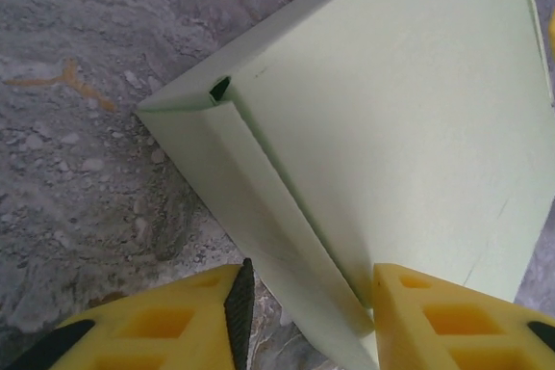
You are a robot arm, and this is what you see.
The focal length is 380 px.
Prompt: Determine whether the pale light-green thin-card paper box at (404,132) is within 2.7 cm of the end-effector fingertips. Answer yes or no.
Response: no

